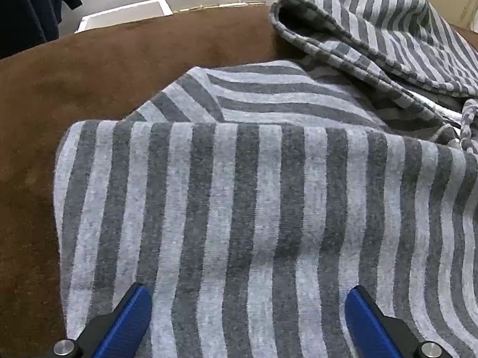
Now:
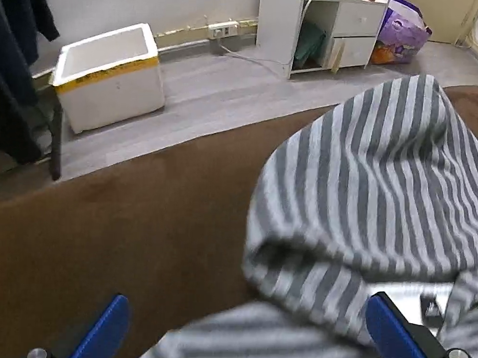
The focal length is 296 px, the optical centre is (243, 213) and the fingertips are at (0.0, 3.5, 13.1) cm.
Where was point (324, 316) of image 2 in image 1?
[342, 60]
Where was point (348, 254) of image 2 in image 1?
[355, 38]
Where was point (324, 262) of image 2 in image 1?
[336, 39]
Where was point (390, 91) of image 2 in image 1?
out of view
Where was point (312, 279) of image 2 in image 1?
[328, 43]
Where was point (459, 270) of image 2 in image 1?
[463, 95]
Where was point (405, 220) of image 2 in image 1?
[403, 55]
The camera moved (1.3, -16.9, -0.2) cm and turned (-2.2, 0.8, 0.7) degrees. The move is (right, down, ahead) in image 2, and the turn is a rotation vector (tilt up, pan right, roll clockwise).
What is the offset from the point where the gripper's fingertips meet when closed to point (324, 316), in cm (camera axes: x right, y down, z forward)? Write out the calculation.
Match in image 1: (342, 60)
Lens distortion: too large to triangulate
Depth ≈ 16.7 cm
Right of the camera ≈ 4.9 cm
Down from the camera ≈ 6.3 cm
Offset = (right, down, depth) - fingertips = (4.9, 6.3, 16.7) - (0.0, 3.5, 13.1) = (4.9, 2.8, 3.6) cm
Between the fingers? no
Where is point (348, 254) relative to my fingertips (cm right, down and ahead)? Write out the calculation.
Match in image 1: (355, 38)
Lens distortion: too large to triangulate
Depth ≈ 18.3 cm
Right of the camera ≈ 6.8 cm
Down from the camera ≈ 2.7 cm
Offset = (right, down, depth) - fingertips = (6.8, 2.7, 18.3) - (0.0, 3.5, 13.1) = (6.8, -0.8, 5.2) cm
Between the fingers? no
